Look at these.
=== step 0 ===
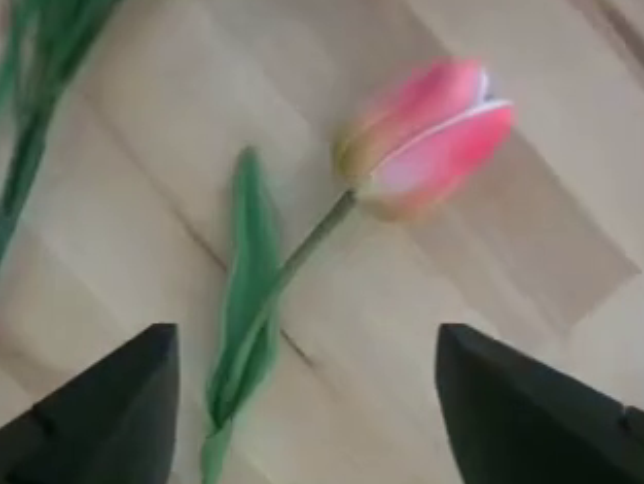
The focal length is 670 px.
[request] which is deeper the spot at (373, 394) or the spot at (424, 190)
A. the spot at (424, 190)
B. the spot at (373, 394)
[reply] B. the spot at (373, 394)
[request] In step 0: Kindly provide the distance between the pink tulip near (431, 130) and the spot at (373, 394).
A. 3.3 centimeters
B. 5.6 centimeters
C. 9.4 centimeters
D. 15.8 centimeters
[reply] C. 9.4 centimeters
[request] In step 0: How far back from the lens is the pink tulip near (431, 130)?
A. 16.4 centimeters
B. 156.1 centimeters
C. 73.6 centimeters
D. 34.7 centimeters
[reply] A. 16.4 centimeters
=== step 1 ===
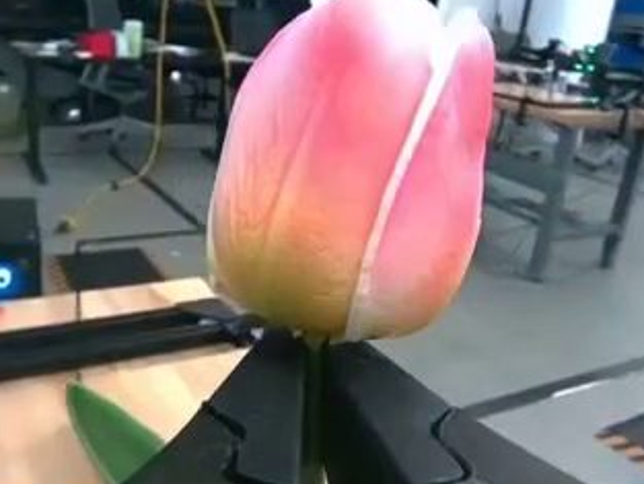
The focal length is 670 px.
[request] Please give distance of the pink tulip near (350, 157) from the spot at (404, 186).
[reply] 0.8 centimeters
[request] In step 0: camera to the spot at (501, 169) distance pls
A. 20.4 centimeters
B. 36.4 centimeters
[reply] A. 20.4 centimeters
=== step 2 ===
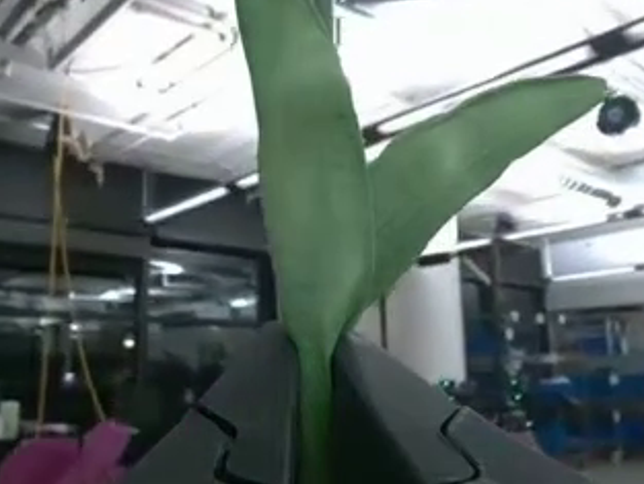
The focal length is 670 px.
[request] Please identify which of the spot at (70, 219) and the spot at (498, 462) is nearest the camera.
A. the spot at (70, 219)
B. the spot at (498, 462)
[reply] B. the spot at (498, 462)
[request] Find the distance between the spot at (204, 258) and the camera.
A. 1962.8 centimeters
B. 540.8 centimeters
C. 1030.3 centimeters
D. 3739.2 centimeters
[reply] B. 540.8 centimeters
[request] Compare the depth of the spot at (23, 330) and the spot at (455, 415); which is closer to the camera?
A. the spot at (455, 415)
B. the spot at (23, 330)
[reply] A. the spot at (455, 415)
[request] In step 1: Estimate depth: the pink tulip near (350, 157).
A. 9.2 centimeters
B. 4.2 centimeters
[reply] A. 9.2 centimeters
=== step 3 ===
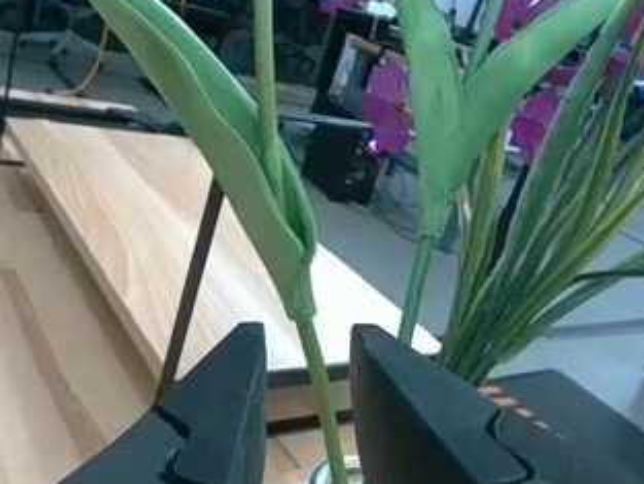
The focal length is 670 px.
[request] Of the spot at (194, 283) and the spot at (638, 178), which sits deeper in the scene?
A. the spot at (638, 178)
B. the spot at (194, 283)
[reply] B. the spot at (194, 283)
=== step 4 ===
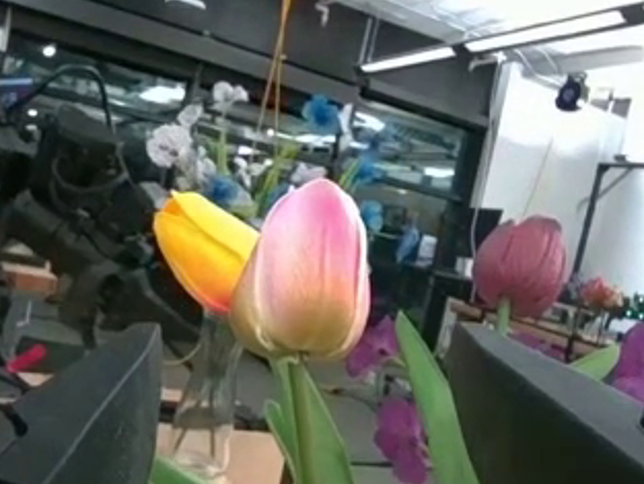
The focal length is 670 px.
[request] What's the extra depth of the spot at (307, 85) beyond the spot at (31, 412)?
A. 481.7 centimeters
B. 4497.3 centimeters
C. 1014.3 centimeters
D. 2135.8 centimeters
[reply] A. 481.7 centimeters
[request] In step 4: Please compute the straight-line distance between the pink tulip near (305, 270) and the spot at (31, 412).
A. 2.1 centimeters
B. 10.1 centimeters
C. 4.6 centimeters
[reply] B. 10.1 centimeters
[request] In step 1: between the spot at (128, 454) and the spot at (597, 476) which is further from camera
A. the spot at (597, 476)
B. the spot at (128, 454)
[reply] A. the spot at (597, 476)
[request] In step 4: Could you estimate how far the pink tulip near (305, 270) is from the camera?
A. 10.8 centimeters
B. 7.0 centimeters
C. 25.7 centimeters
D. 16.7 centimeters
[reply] D. 16.7 centimeters
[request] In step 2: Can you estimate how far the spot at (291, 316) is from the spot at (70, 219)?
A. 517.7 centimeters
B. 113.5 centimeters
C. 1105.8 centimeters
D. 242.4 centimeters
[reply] A. 517.7 centimeters
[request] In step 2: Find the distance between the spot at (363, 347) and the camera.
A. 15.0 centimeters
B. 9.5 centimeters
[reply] B. 9.5 centimeters
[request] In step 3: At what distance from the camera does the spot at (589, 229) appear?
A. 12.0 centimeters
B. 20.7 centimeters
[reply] B. 20.7 centimeters
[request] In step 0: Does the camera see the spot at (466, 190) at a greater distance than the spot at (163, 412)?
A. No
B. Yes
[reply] B. Yes
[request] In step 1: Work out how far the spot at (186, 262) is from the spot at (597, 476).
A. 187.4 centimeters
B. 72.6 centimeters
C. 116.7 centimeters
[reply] A. 187.4 centimeters
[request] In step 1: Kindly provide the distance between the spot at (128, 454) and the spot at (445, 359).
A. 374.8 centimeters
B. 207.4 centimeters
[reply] B. 207.4 centimeters
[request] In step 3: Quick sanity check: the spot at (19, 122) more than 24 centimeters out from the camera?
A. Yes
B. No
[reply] A. Yes
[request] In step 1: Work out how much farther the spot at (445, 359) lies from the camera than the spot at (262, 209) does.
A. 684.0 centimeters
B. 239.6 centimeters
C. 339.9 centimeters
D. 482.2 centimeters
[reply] B. 239.6 centimeters
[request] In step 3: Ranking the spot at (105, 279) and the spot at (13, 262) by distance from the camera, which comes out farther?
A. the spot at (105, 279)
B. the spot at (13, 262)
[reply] B. the spot at (13, 262)
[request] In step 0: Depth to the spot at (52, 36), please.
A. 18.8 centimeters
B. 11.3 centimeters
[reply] A. 18.8 centimeters
